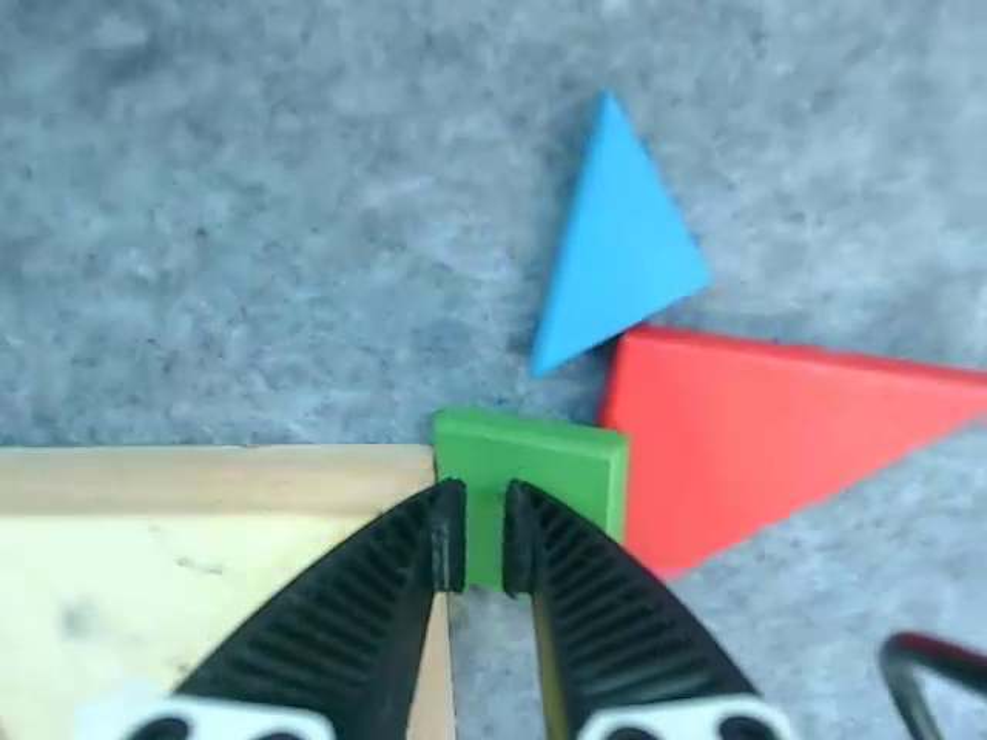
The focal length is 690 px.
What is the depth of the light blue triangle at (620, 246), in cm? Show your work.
True span ≈ 2.4 cm
Endpoints: (564, 231), (708, 271)
Span in the image = √((708 − 564)² + (271 − 231)²) = 149 px
Distance from the camera = focal length × true span ÷ span in the image = 690 × 2.4 ÷ 149 = 11.1 cm
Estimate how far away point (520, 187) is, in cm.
11.4
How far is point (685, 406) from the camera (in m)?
0.120
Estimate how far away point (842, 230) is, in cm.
11.5
